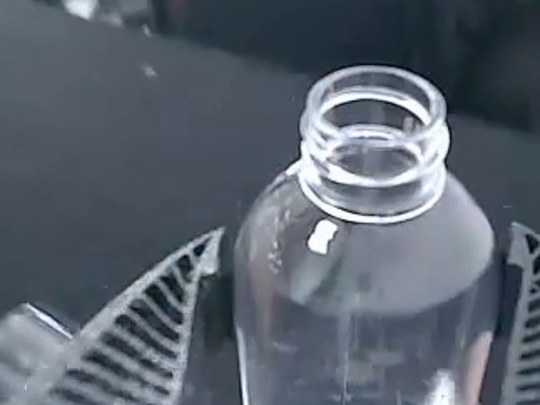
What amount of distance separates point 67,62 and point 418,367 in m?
0.450

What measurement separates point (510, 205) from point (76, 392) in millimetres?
346

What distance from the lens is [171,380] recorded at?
4.00 inches

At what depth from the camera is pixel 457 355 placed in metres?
0.123

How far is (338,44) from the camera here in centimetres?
75.9

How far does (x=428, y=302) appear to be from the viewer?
0.374 feet

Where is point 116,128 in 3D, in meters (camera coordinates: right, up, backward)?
(-0.091, 0.045, -0.461)

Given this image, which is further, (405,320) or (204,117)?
(204,117)

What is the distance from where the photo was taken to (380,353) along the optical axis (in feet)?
0.389

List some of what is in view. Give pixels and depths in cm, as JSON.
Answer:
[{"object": "bottle", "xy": [365, 278], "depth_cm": 11.4}]

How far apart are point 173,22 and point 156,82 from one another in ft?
1.267

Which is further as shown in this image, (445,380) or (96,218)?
(96,218)

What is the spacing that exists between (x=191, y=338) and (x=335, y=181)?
0.030 m

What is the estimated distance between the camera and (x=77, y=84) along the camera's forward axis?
0.501m

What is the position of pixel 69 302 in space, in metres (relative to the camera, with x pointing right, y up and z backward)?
(-0.089, -0.043, -0.356)

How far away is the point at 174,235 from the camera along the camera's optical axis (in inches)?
15.28

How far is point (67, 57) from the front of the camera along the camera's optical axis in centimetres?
53.0

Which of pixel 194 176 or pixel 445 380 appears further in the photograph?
pixel 194 176
